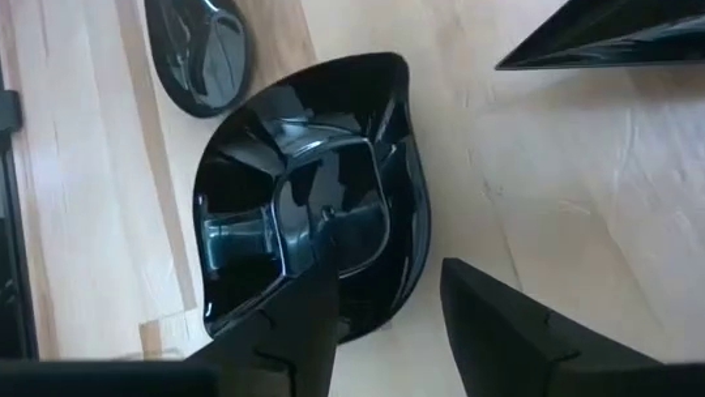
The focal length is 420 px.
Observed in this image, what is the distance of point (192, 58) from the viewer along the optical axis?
0.18 metres

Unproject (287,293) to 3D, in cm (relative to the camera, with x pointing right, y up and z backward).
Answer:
(-1.3, -1.8, -8.2)

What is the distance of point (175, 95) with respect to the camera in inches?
7.35

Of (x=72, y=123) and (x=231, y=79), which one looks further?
(x=72, y=123)

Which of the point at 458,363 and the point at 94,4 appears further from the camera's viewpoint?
the point at 94,4

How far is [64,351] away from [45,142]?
0.13 meters

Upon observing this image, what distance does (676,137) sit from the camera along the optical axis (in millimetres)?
107

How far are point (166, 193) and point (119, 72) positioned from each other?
3.00 inches

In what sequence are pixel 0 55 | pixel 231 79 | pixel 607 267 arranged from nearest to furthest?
pixel 607 267
pixel 231 79
pixel 0 55

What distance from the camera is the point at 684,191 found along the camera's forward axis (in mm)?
106

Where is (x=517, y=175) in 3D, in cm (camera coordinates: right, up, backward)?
(4.9, 0.7, -12.6)

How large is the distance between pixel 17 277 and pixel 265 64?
0.22 metres

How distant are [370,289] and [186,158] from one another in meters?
0.12

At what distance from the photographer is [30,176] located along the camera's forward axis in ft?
0.87

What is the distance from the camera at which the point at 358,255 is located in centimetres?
11.2

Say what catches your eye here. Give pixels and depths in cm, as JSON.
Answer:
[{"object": "square dish", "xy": [312, 200], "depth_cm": 11.7}]

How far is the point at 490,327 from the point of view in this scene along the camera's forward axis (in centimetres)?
7.7

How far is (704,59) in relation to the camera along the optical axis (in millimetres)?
91
